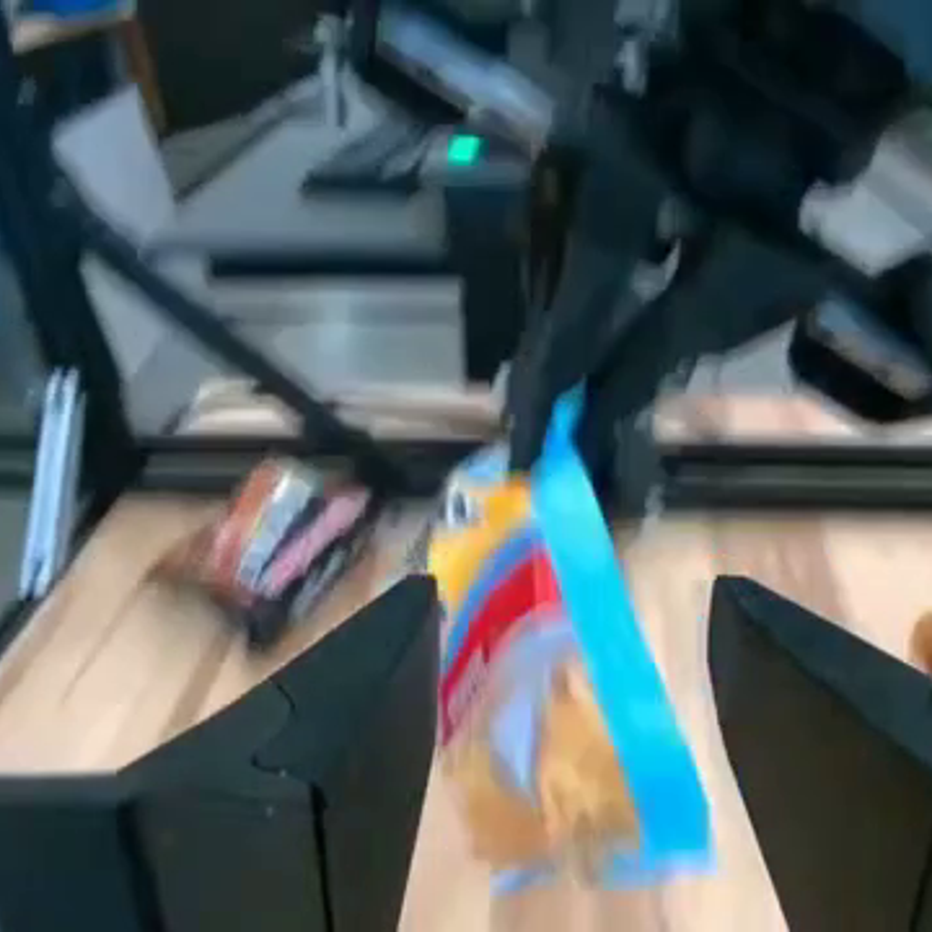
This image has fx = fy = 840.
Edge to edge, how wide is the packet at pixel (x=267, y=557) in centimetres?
11.5 centimeters.
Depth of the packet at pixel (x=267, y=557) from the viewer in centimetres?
52.9 centimeters.
